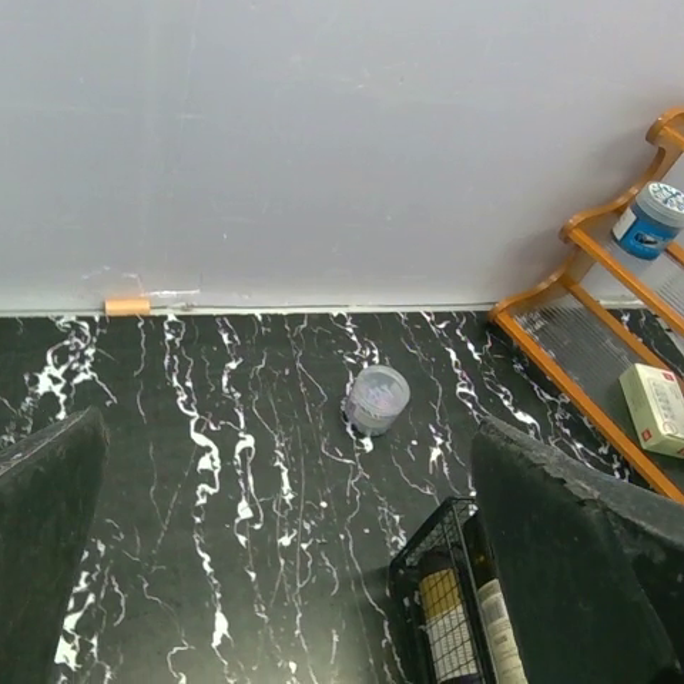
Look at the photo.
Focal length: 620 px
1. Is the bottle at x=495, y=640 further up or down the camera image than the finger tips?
In the camera image, the bottle at x=495, y=640 appears further down.
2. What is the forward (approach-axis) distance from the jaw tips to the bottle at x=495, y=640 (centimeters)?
It's 3.4 centimeters.
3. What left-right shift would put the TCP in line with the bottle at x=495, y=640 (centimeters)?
14.3 centimeters right to line up with the bottle at x=495, y=640.
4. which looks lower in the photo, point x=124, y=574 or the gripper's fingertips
In the photo, point x=124, y=574 appears lower than the gripper's fingertips.
